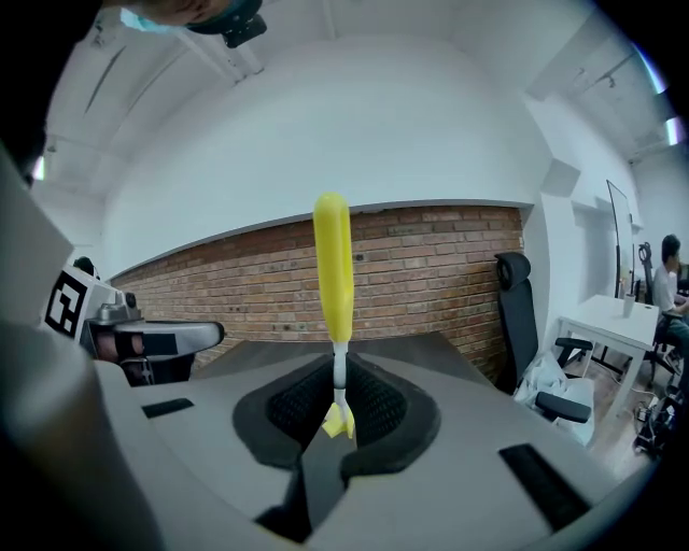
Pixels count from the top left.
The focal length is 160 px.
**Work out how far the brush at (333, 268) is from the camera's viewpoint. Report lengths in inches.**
~3.4 in

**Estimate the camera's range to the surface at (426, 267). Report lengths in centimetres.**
~78.8 cm

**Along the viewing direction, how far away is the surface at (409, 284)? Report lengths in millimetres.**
~802 mm

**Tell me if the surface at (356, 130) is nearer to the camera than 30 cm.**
no

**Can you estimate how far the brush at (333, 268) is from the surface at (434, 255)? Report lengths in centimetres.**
~84.3 cm

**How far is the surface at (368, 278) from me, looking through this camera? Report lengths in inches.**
~32.4 in

